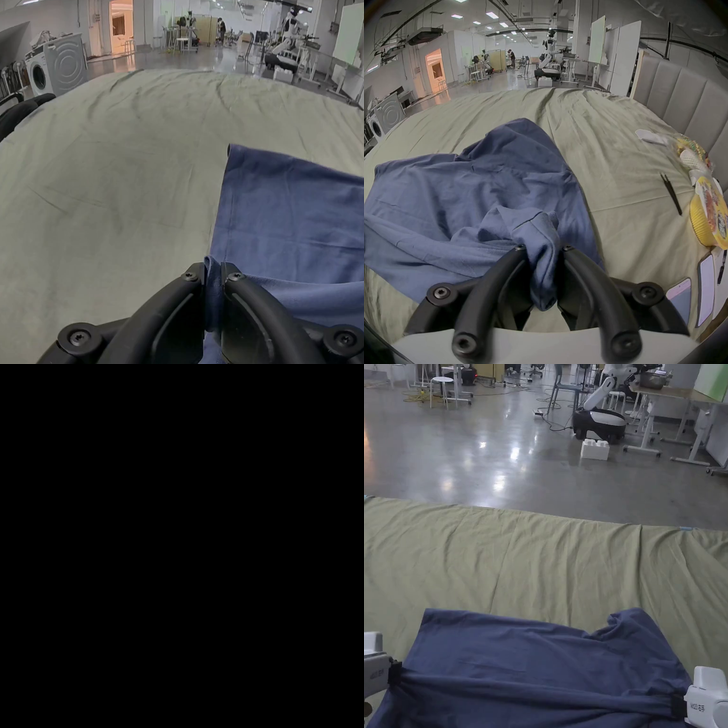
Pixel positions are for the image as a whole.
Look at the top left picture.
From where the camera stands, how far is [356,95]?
6.496ft

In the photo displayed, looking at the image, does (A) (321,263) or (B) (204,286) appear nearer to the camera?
(B) (204,286)

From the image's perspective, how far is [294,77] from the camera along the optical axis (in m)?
2.669

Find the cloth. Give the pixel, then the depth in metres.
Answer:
(319,221), 0.172 metres

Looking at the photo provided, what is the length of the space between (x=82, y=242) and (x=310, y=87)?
147.16 inches

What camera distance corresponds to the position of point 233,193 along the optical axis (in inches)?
8.57

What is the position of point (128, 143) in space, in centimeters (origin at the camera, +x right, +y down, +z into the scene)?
(-9.6, -6.7, 31.4)

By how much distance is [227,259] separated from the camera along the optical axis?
16.3 centimetres

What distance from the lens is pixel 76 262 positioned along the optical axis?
0.170 metres

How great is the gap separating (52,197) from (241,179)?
0.278 metres

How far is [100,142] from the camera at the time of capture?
12.82 inches

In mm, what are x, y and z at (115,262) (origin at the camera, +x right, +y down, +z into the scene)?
(-71, 82, 171)

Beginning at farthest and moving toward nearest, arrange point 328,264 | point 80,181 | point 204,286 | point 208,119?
point 208,119, point 80,181, point 328,264, point 204,286

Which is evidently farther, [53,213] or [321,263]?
[53,213]

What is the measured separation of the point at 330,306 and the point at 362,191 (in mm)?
224

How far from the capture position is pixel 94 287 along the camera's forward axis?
5.99 inches

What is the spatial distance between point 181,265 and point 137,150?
0.201m

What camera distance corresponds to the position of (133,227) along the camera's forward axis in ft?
0.651
